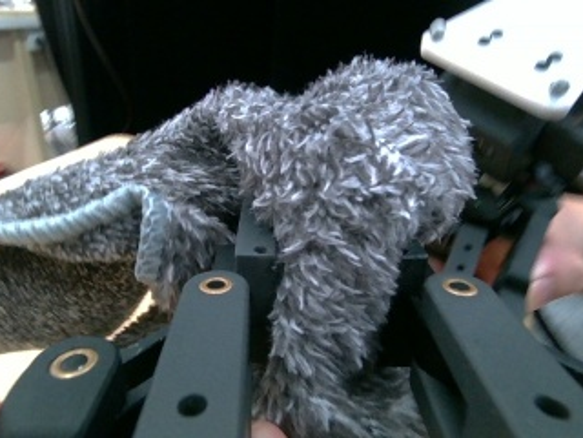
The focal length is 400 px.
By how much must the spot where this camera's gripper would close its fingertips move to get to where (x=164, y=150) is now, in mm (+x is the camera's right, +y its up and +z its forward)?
(-41, 22, 1)

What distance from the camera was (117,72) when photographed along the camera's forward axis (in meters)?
1.376

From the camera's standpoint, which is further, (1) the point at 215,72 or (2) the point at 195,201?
(1) the point at 215,72

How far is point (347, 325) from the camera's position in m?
0.078

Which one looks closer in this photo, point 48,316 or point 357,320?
point 357,320

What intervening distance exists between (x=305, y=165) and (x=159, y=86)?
1456 mm

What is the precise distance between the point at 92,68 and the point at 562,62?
1.520 meters

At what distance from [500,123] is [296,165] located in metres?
0.084

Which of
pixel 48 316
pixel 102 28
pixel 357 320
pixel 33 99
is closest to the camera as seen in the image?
pixel 357 320

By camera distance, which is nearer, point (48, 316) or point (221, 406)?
point (221, 406)

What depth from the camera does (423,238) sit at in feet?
0.271

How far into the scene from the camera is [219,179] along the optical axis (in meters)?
0.105

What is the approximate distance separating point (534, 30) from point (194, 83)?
134.2cm

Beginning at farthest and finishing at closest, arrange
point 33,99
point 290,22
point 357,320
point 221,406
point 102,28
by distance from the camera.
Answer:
1. point 33,99
2. point 102,28
3. point 290,22
4. point 357,320
5. point 221,406

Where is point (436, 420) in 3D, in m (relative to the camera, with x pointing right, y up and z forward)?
(0.023, -0.033, 0.065)

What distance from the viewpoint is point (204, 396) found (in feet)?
0.170

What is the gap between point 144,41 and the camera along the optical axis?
1.321 m

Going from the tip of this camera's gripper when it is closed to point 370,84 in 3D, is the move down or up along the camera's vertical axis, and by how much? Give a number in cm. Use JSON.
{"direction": "up", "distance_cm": 3.3}

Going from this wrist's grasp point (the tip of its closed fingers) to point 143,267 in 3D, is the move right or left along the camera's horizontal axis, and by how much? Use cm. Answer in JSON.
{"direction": "left", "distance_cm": 4.0}

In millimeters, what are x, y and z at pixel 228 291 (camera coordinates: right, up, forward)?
(-12, -13, 73)

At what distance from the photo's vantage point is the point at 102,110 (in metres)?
1.417

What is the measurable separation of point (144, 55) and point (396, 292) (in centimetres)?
148.8

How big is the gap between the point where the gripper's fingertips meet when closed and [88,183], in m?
0.065

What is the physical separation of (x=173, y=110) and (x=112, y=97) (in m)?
0.241

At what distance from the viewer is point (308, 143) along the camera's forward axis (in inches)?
3.23

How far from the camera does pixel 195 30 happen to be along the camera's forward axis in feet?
4.138

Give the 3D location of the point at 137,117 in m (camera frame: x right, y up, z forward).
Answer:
(-0.578, 0.379, 1.452)
